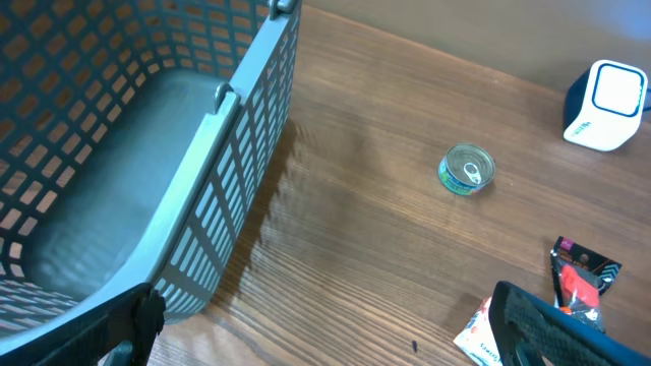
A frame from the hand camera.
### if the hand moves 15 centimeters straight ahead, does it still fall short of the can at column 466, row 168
Yes

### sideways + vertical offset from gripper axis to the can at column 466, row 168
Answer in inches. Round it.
right by 8, down by 5

